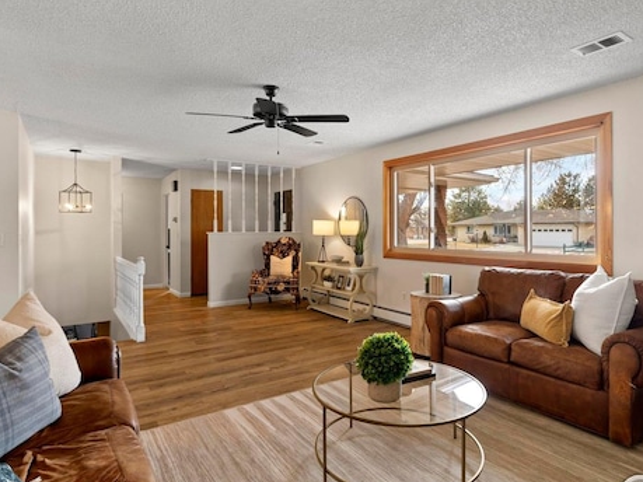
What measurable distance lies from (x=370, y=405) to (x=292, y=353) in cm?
222

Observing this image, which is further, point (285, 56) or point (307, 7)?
point (285, 56)

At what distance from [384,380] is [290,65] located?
2.20 m

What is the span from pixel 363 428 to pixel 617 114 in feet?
9.99

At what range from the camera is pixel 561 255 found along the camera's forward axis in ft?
11.7

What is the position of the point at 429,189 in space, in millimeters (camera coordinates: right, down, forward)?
(1345, -630, 4981)

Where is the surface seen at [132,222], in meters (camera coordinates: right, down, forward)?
(-3.90, -0.39, 8.67)

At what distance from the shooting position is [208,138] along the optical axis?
16.8 ft

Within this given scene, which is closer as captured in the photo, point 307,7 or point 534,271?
point 307,7

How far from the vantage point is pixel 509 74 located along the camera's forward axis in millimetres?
2982

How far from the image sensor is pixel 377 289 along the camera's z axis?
18.6 feet

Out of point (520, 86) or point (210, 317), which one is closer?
point (520, 86)

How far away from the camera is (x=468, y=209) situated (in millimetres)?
4522

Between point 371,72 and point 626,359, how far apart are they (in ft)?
8.03

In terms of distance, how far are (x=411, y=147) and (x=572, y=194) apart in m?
2.03

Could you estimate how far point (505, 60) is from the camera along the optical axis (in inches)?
108

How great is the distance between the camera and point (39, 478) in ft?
4.36

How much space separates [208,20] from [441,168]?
328 cm

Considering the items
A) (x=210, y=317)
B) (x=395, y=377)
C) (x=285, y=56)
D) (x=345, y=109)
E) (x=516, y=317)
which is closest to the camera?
(x=395, y=377)

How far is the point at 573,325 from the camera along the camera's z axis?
8.60ft

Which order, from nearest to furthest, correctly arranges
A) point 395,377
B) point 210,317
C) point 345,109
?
point 395,377 → point 345,109 → point 210,317

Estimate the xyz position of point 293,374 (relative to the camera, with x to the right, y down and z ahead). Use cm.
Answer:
(-23, 114, 347)

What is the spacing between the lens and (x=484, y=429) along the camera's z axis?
2.41 metres
